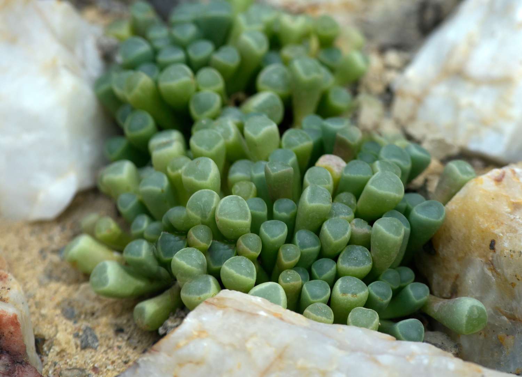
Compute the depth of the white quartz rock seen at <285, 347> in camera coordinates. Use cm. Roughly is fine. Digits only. 16
